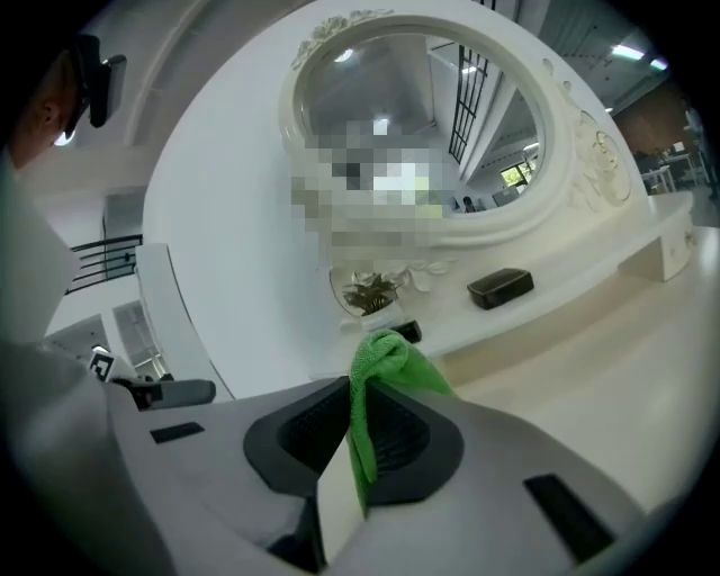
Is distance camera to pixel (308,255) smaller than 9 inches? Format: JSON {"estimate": false}
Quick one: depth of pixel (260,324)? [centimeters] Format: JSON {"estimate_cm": 50.3}
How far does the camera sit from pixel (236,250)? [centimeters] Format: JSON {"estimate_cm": 46.3}
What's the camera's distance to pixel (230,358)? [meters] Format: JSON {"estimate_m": 0.681}
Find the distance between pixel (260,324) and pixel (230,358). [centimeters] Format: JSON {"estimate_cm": 42.6}
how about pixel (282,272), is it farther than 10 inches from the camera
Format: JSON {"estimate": true}
